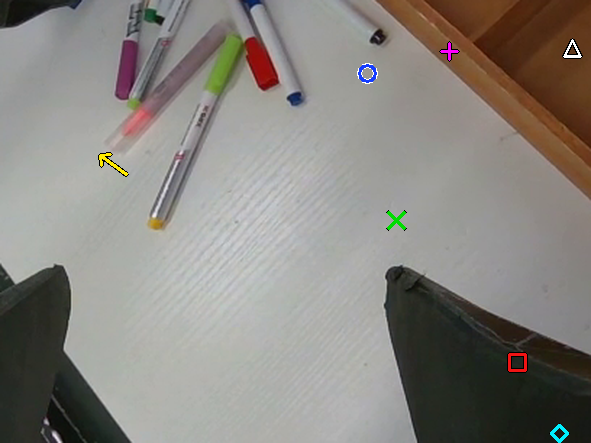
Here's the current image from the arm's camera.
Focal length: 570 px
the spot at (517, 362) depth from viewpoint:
9 cm.
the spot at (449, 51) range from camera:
30 cm.
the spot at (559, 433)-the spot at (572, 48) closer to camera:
The spot at (559, 433).
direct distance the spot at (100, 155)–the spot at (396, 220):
22 cm.
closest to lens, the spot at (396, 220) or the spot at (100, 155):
The spot at (396, 220).
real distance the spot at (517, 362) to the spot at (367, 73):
28 cm.
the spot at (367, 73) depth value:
35 cm.
